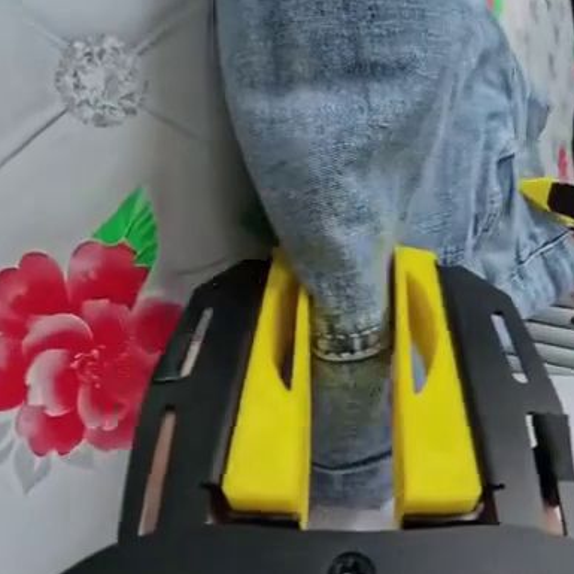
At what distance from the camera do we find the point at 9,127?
86mm

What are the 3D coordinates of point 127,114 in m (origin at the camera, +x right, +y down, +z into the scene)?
(-0.046, -0.047, 0.107)

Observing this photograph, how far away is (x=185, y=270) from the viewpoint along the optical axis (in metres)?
0.14

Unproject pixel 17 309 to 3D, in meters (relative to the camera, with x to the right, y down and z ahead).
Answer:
(-0.072, 0.007, 0.101)

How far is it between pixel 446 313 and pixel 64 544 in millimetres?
138

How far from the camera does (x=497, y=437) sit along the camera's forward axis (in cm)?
6.7

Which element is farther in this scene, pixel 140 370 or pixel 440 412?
pixel 140 370

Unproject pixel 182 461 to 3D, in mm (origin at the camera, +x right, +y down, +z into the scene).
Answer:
(-19, 31, 72)

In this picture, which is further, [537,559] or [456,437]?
[456,437]

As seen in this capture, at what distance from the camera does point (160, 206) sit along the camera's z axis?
123 mm

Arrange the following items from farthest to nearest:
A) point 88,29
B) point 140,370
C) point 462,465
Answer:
1. point 140,370
2. point 88,29
3. point 462,465

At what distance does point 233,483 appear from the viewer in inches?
2.69

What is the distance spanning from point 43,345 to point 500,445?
11.4 cm

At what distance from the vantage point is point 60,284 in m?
0.11

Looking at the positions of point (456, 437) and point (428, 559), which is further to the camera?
point (456, 437)

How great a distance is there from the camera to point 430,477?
0.06 metres

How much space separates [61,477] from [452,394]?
0.12 m

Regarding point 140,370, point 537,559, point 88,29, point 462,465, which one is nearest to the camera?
point 537,559

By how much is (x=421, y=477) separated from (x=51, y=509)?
11.4cm

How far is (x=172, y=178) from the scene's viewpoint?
123mm

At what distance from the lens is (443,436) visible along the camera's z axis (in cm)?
7.0

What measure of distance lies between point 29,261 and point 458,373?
0.11 meters
